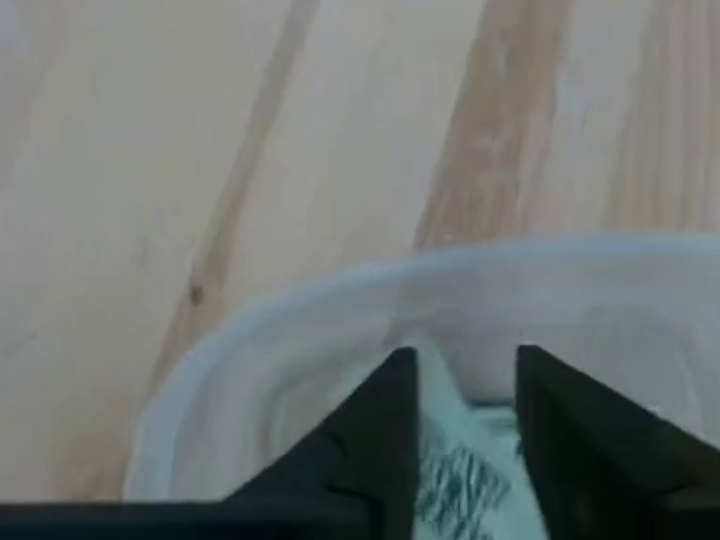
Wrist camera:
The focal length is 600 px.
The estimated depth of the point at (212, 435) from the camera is 14.3 centimetres.
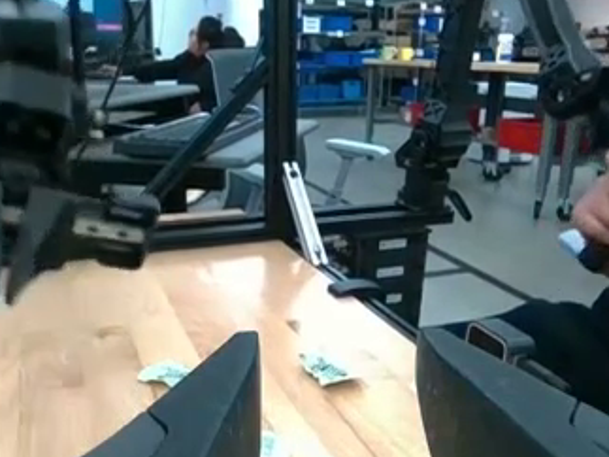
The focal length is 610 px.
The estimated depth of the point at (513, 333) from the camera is 45.6 centimetres.
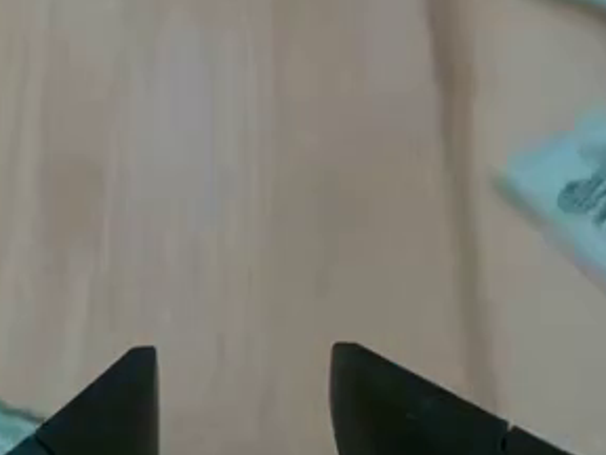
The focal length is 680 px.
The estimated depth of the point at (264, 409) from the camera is 16.5 centimetres.
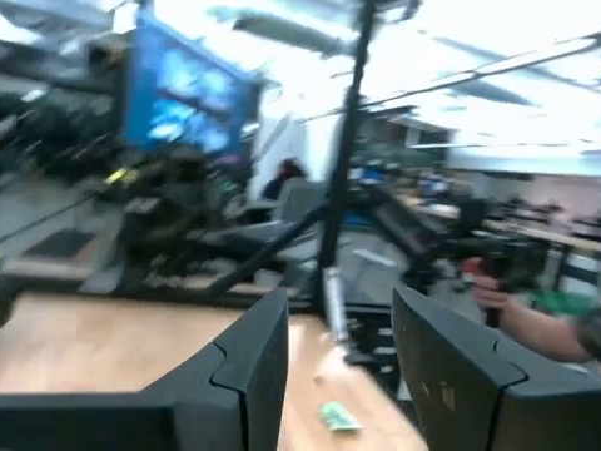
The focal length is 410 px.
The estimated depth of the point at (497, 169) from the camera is 481.2 centimetres.
